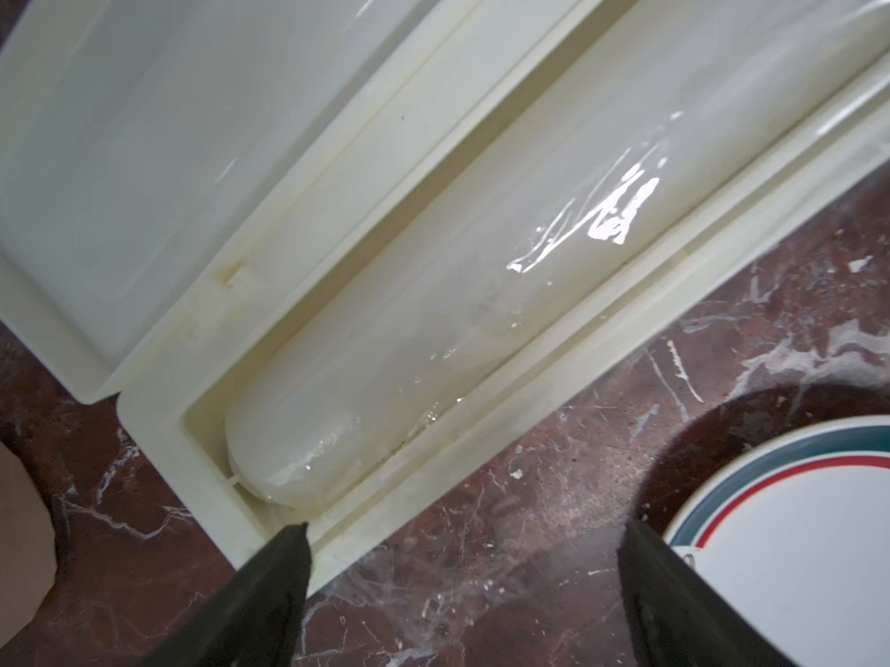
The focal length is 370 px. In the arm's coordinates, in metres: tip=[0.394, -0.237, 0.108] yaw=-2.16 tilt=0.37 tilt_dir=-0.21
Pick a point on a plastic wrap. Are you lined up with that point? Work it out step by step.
Plastic wrap: pixel (701, 77)
Going straight down, the gripper lands at: (474, 492)
Offset right in the image ≈ 0.058 m
Offset up in the image ≈ 0.109 m
Image right, in the arm's axes = (cos(yaw), sin(yaw)) = (cos(-2.16), sin(-2.16)) = (-0.556, -0.831)
Image up, in the arm's axes = (-sin(yaw), cos(yaw)) = (0.831, -0.556)
Move = offset right * image right + offset up * image up = 0.058 * (-0.556, -0.831) + 0.109 * (0.831, -0.556) = (0.058, -0.109) m
New position = tip + move = (0.394, -0.237) + (0.058, -0.109) = (0.452, -0.346) m
Distance to move = sqrt(0.058^2 + (-0.109)^2) = 0.123 m
Lined up (within 0.02 m)? 0.123 >= 0.02, so no
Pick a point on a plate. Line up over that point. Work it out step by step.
Plate: pixel (841, 531)
Going straight down, the gripper lands at: (474, 492)
Offset right in the image ≈ 0.162 m
Offset up in the image ≈ -0.046 m
Image right, in the arm's axes = (cos(yaw), sin(yaw)) = (cos(-2.16), sin(-2.16)) = (-0.556, -0.831)
Image up, in the arm's axes = (-sin(yaw), cos(yaw)) = (0.831, -0.556)
Move = offset right * image right + offset up * image up = 0.162 * (-0.556, -0.831) + (-0.046) * (0.831, -0.556) = (-0.128, -0.109) m
New position = tip + move = (0.394, -0.237) + (-0.128, -0.109) = (0.266, -0.346) m
Distance to move = sqrt((-0.128)^2 + (-0.109)^2) = 0.168 m
Already lined up (within 0.02 m)? 0.168 >= 0.02, so no
